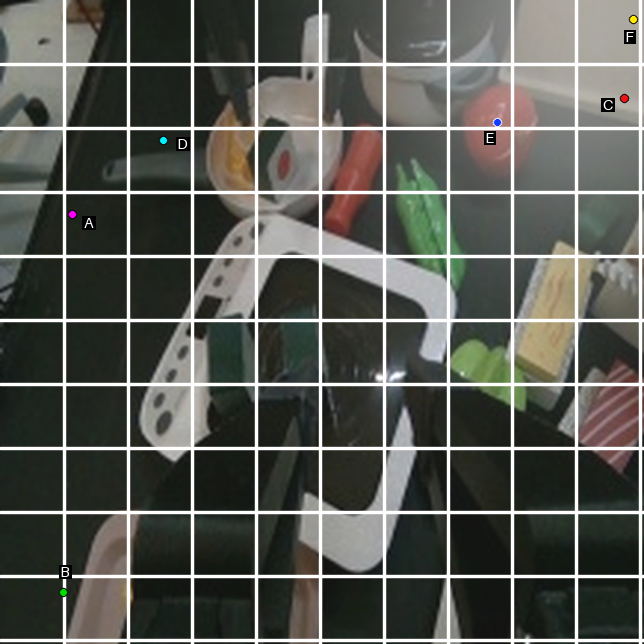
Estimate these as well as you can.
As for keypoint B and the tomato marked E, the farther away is the tomato marked E.
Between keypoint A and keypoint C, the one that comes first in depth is keypoint C.
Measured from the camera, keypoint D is 51.5cm away.
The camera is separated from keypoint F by 39.1cm.
